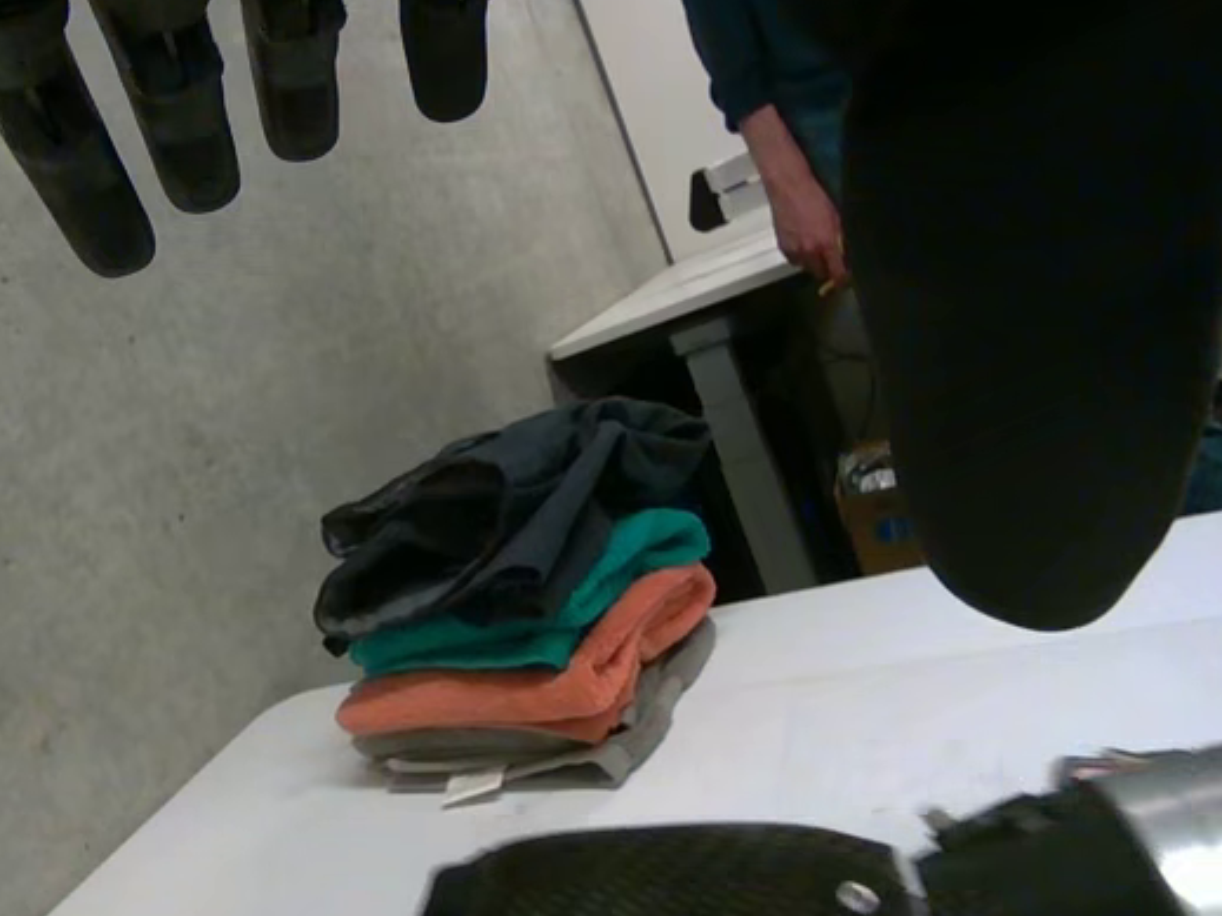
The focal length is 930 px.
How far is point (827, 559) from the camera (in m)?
1.75
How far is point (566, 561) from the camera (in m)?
0.53
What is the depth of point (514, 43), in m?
2.03
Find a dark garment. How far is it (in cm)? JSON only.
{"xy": [493, 528], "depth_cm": 55.4}
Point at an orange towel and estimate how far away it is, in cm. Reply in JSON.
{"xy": [578, 700], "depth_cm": 51.7}
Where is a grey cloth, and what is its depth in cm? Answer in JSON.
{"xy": [634, 740], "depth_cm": 55.1}
